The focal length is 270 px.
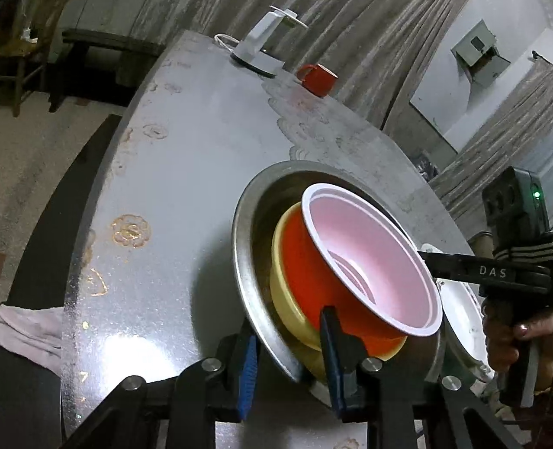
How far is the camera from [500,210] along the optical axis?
176mm

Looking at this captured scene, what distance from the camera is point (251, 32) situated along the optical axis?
0.463 meters

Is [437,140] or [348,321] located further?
[437,140]

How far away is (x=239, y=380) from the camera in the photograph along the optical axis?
0.070 m

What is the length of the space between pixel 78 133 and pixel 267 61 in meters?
1.296

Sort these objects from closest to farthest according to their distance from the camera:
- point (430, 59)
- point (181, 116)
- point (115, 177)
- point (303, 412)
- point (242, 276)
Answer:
1. point (242, 276)
2. point (303, 412)
3. point (115, 177)
4. point (181, 116)
5. point (430, 59)

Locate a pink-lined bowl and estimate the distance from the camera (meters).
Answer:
[374,261], 0.196 meters

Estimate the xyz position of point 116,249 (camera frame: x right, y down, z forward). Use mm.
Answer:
(-94, 13, 135)

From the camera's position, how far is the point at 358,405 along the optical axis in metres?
0.060

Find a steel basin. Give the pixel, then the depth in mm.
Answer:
(248, 252), 114 mm

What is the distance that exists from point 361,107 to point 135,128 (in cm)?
198.8

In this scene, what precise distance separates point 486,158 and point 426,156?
73.5 cm

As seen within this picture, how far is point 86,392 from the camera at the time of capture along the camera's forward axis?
7.8 centimetres

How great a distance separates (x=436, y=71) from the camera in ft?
6.460

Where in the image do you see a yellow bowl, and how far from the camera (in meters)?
[286,304], 0.114 meters

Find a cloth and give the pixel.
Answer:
(24, 330)

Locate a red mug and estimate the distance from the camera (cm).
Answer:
(319, 78), 70.0 cm

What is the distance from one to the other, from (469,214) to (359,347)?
9.305 ft

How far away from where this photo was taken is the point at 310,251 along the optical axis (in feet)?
0.398

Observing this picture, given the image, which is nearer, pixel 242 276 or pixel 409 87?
pixel 242 276

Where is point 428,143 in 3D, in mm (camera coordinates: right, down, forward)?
(1766, -987, 2656)

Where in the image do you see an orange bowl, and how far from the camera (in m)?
[304,269], 0.120 m

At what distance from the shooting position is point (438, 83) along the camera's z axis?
2.078m
